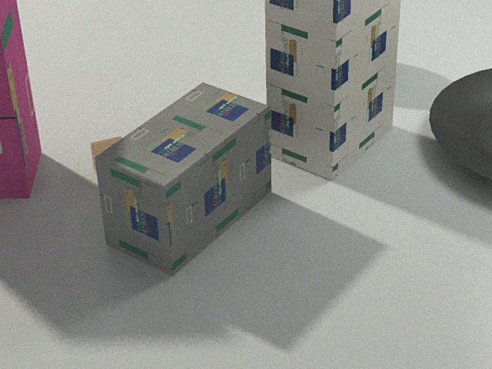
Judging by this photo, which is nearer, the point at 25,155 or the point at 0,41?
the point at 0,41

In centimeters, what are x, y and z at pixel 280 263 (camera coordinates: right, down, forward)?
(2.4, 5.5, 74.4)

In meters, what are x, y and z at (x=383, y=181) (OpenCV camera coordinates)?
(0.106, -0.002, 0.820)

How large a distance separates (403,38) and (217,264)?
0.367 m

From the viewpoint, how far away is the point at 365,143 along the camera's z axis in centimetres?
84.8

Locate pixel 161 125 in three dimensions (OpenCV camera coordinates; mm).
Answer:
(-60, -42, 748)

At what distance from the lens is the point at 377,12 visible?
2.583 feet

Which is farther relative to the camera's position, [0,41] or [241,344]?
[0,41]

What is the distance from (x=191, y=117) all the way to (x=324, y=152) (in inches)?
4.55

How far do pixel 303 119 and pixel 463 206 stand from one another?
137mm

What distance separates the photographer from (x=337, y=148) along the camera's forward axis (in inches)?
31.92

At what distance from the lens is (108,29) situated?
1.036 meters

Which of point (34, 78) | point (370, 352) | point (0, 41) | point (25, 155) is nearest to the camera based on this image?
point (370, 352)

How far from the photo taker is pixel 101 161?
718mm

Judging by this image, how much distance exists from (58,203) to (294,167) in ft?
0.609

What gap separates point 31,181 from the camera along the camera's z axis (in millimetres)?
819

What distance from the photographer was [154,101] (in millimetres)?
924

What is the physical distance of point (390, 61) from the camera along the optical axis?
834mm

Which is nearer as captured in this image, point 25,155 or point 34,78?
point 25,155

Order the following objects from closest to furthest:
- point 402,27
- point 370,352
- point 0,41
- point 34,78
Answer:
point 370,352 → point 0,41 → point 34,78 → point 402,27

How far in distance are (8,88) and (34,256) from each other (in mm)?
121

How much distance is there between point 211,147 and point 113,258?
0.108m

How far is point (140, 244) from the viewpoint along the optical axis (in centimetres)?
73.8
